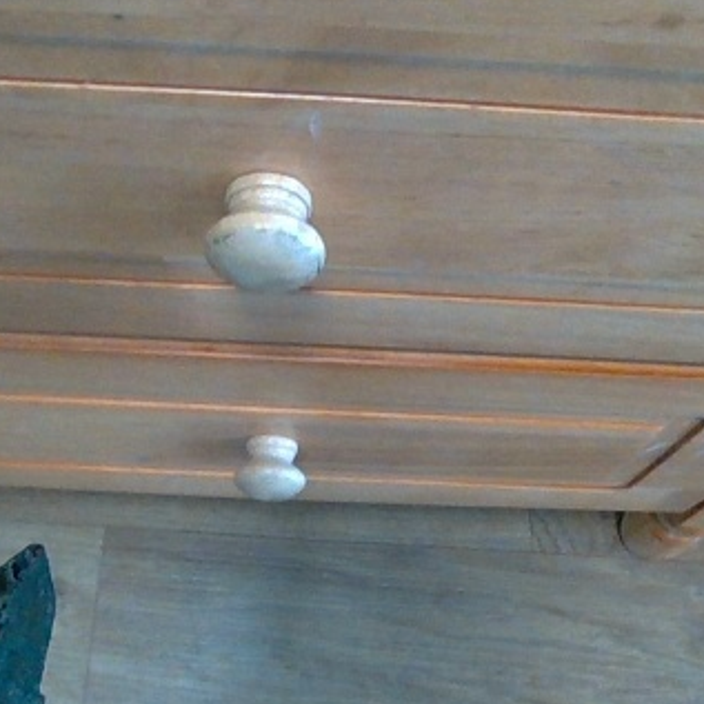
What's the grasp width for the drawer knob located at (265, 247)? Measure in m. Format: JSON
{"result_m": 0.021}
